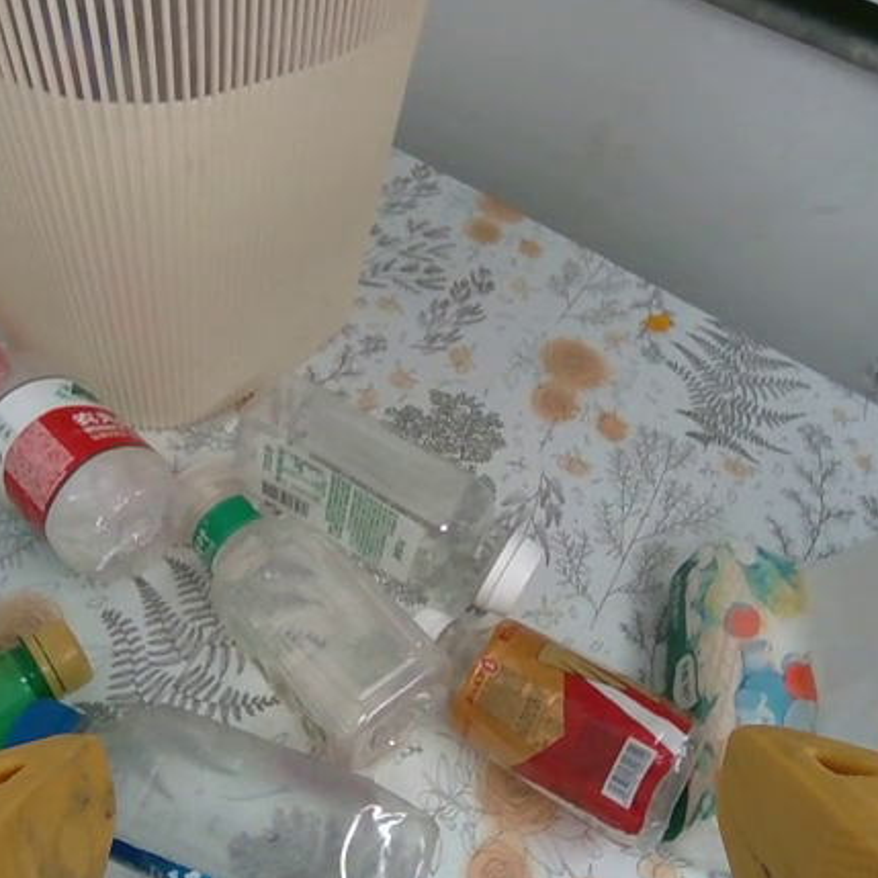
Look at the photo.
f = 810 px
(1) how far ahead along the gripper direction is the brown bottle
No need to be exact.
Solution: ~17 centimetres
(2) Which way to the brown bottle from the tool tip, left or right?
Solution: right
